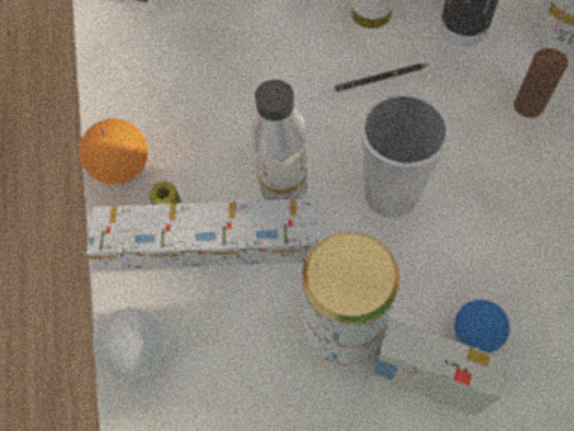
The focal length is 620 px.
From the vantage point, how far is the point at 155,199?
1.851 feet

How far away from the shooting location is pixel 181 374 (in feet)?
1.690

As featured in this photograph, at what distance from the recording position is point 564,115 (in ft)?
2.005

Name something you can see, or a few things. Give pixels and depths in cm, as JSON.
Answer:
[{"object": "box", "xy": [440, 368], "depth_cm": 43.6}]

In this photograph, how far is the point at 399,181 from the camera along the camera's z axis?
0.495 metres

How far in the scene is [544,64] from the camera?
1.823 ft

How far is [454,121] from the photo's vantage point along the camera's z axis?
2.015 feet

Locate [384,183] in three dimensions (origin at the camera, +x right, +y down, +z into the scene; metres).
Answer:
(0.080, -0.027, 0.506)

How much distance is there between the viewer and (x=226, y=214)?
0.538m

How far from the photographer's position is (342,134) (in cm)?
61.3
